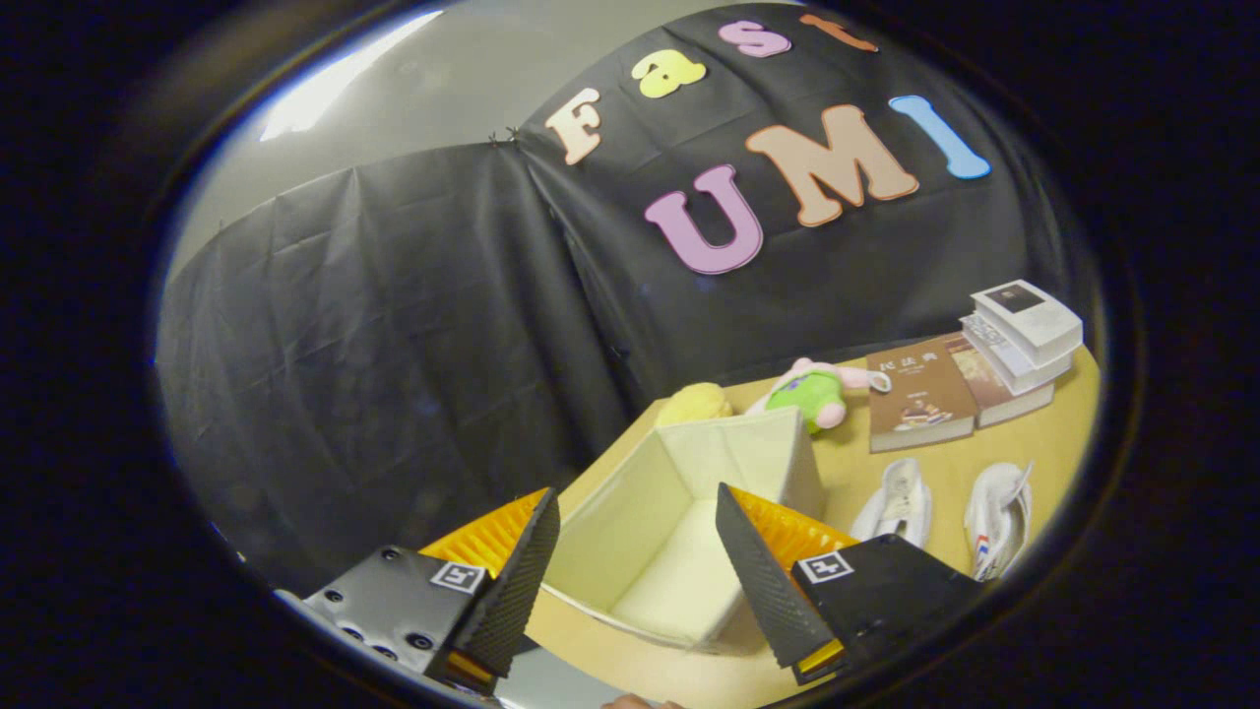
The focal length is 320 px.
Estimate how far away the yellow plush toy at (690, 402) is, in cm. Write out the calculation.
Physical span ≈ 13.2 cm
Opposite edges: (661, 407), (726, 398)
Span in the image = √((726 − 661)² + (407 − 398)²) = 66 px
Depth = focal length × physical span / span in the image = 320 × 13.2 / 66 = 64.0 cm
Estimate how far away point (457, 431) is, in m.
0.728
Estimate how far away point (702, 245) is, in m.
0.846
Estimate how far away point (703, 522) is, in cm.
36.8
